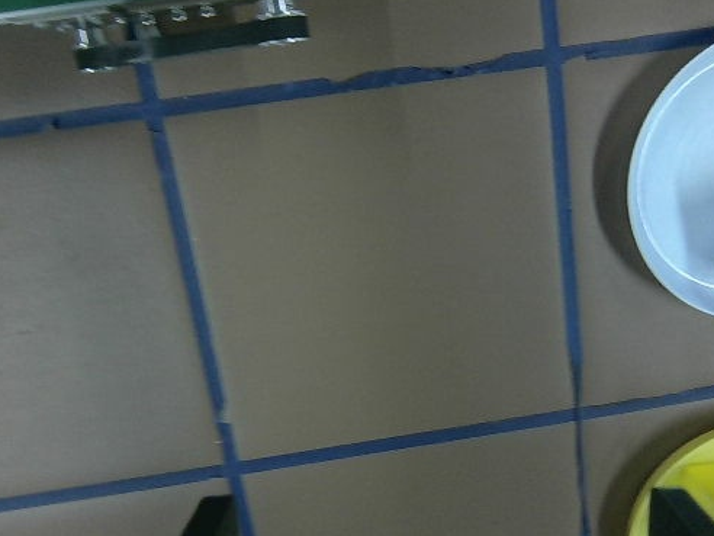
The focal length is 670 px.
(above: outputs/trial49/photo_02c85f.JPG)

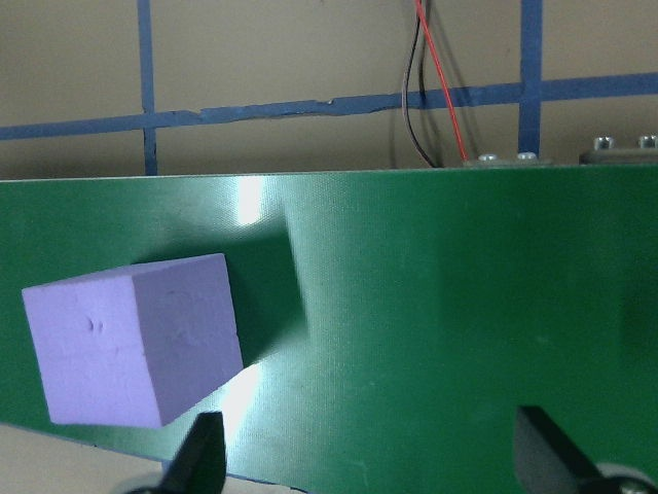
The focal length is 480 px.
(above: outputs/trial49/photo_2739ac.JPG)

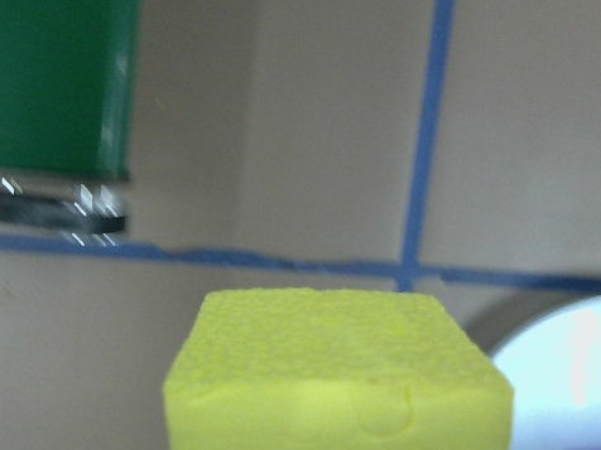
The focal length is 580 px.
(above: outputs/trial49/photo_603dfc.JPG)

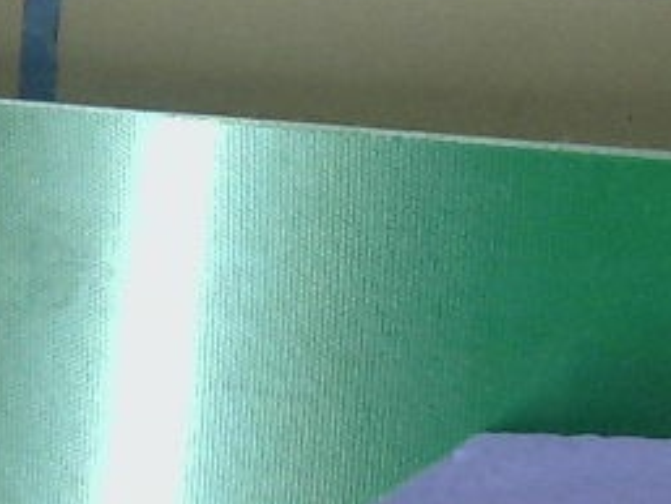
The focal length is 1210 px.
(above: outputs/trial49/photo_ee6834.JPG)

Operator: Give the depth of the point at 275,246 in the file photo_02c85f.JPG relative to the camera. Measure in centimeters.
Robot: 44.6
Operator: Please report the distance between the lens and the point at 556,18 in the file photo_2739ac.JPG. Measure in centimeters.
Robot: 23.2
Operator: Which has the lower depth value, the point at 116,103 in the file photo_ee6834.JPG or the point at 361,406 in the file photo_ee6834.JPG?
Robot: point at 361,406 in the file photo_ee6834.JPG
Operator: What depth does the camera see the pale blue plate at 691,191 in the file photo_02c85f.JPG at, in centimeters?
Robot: 43.5
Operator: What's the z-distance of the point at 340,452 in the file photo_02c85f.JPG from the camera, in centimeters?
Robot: 49.0
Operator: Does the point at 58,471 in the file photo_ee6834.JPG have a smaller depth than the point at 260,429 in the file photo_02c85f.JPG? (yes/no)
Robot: Yes
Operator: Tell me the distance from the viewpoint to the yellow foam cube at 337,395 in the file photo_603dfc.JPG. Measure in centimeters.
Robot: 10.3
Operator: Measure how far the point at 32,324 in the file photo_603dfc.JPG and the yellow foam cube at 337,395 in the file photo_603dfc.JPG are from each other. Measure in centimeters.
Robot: 25.8
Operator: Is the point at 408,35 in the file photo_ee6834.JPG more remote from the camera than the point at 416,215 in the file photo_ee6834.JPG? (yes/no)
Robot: Yes
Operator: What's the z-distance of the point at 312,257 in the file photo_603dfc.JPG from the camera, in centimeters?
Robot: 31.8
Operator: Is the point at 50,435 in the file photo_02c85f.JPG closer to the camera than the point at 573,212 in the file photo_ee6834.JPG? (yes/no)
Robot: No
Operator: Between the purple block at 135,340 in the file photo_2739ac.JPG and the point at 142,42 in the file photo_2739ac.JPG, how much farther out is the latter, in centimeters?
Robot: 13.6
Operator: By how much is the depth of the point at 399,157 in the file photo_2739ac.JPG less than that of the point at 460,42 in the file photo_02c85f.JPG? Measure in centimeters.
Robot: 14.7
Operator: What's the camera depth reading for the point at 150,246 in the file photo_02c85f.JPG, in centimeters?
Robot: 44.3
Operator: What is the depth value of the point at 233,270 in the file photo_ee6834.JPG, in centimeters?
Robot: 19.8
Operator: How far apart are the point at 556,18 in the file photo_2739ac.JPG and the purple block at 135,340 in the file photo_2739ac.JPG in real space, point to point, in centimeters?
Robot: 24.1
